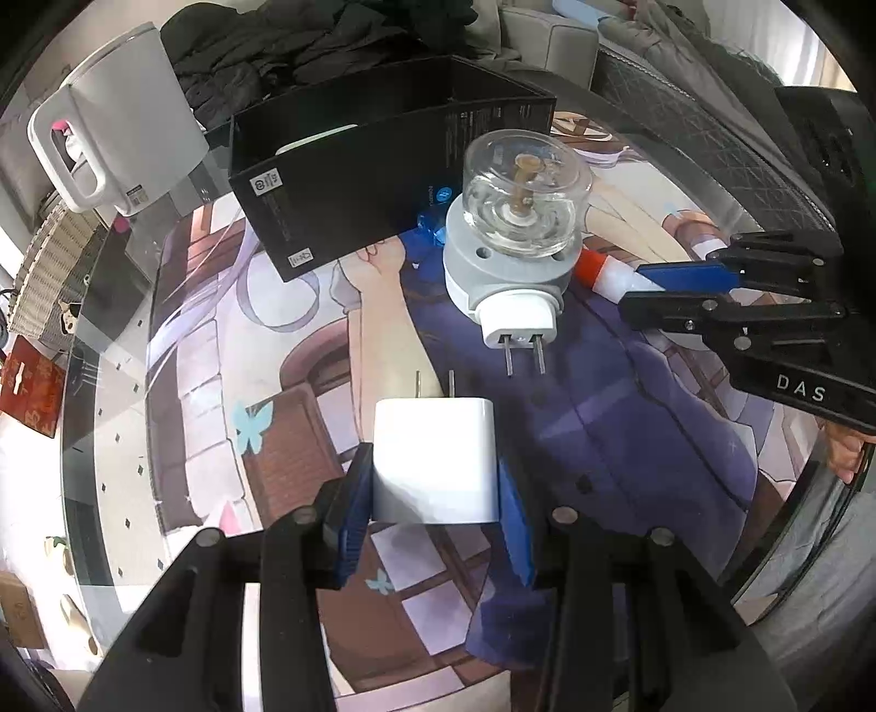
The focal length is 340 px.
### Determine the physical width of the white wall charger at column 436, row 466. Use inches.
Looks like 1.5 in.

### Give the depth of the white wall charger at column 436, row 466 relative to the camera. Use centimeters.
I'd say 9.9 cm.

